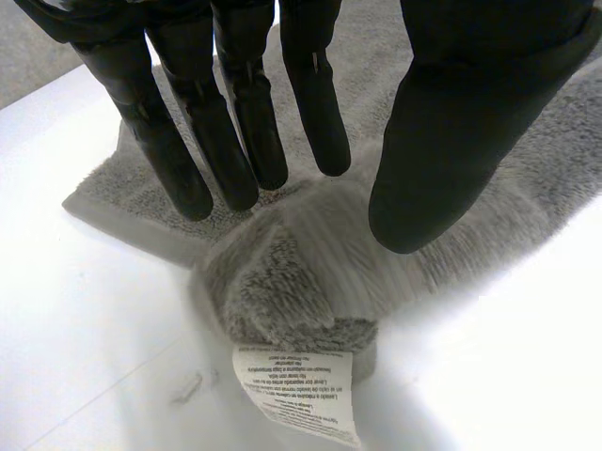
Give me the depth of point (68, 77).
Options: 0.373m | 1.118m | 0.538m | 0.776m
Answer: 0.538m
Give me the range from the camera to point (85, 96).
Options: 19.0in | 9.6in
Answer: 19.0in
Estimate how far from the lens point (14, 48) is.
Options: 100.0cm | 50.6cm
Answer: 50.6cm
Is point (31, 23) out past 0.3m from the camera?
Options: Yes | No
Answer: Yes
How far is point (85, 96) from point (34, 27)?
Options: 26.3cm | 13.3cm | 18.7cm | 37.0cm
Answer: 13.3cm
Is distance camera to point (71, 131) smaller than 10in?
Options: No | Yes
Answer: No
